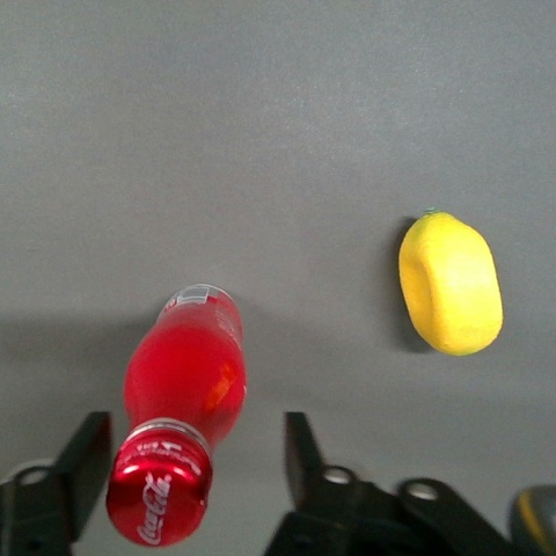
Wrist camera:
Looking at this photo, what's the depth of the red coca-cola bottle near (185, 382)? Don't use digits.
fifteen centimetres
